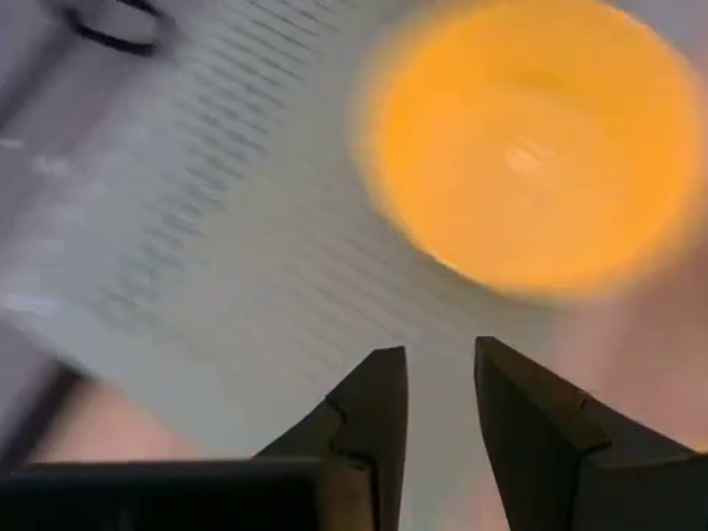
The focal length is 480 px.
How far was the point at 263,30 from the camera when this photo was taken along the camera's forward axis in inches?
15.59

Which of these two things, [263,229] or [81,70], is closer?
[263,229]

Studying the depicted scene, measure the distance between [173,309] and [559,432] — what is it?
0.322 m

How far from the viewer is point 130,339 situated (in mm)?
341

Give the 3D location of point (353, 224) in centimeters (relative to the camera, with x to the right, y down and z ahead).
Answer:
(0.0, -2.9, 34.8)

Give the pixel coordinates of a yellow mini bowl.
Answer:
(536, 140)

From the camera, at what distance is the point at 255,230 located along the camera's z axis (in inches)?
13.92

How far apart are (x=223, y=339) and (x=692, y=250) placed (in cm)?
33.5

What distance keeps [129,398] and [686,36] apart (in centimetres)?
49.9

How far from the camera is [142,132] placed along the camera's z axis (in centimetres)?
38.2

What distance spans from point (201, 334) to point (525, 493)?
295mm

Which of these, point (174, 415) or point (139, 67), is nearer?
point (174, 415)

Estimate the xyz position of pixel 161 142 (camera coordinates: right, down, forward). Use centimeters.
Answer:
(-14.6, -9.4, 37.8)

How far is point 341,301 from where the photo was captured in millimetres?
336

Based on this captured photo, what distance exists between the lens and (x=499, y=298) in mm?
325

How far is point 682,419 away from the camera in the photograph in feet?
0.960

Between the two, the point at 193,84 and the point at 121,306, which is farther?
the point at 193,84

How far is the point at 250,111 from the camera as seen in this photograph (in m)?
0.378
